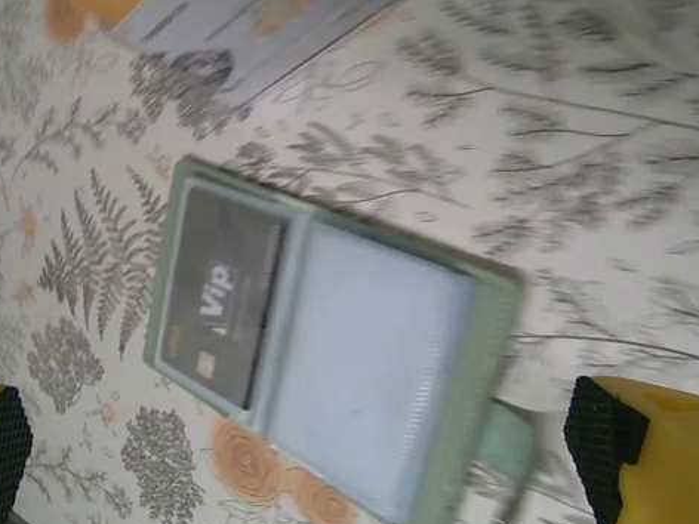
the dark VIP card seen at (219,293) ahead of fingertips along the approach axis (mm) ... 137
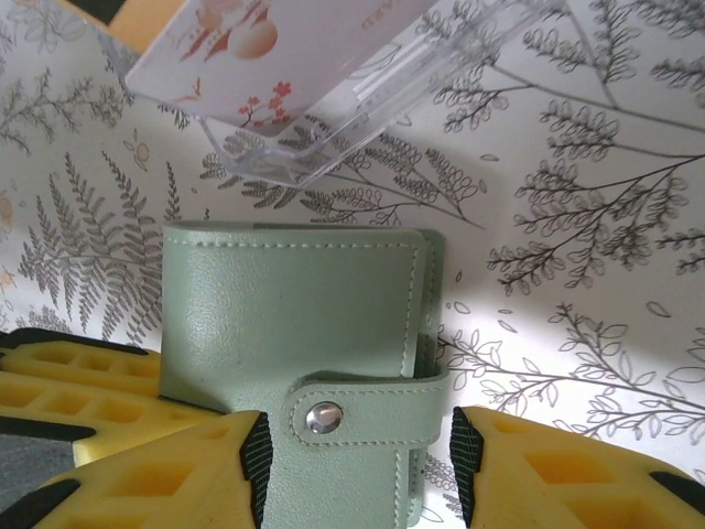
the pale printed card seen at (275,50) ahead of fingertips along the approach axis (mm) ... 56
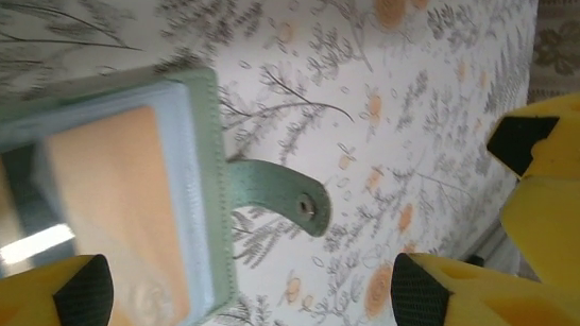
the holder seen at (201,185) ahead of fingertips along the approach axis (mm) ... 62
